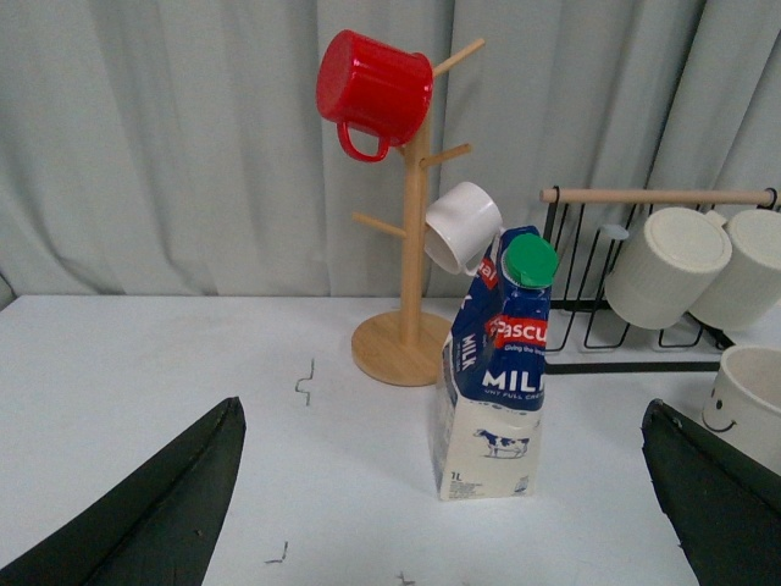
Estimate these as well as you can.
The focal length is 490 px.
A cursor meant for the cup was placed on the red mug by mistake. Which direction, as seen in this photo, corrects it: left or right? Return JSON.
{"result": "right"}
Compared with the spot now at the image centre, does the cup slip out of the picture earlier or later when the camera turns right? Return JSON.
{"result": "later"}
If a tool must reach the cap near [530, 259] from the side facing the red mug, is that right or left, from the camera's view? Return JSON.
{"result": "left"}
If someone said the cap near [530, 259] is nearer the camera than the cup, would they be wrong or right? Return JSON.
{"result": "right"}
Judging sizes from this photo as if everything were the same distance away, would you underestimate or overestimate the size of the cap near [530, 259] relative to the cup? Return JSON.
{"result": "overestimate"}
